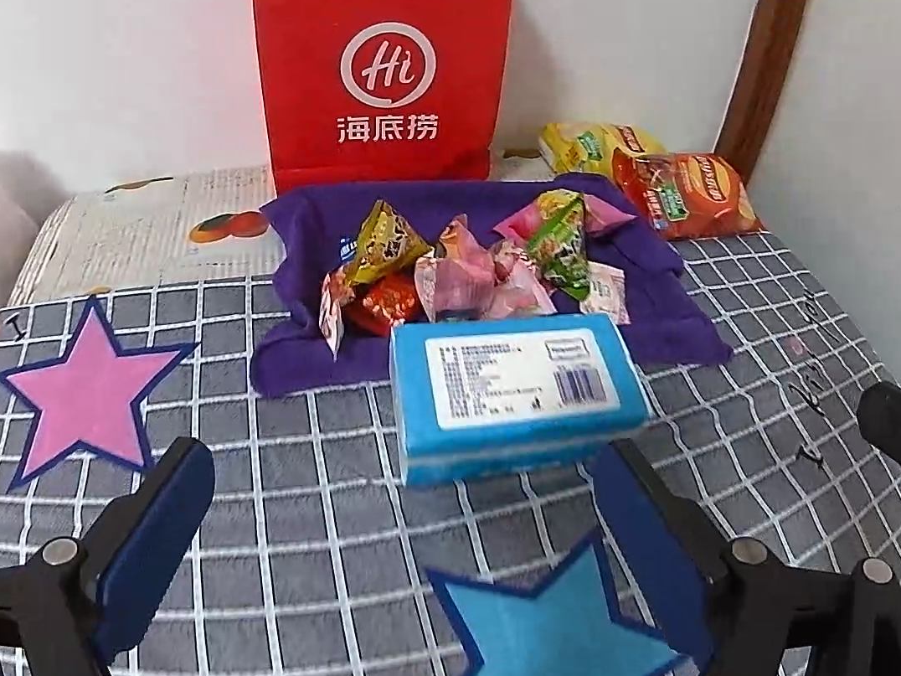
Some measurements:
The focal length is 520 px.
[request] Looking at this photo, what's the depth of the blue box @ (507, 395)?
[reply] About 293 millimeters
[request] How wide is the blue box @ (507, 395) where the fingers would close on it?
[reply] About 97 millimeters
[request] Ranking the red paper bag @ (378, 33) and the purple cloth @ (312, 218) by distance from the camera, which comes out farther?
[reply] The purple cloth
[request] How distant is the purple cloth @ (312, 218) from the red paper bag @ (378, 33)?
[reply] About 177 millimeters
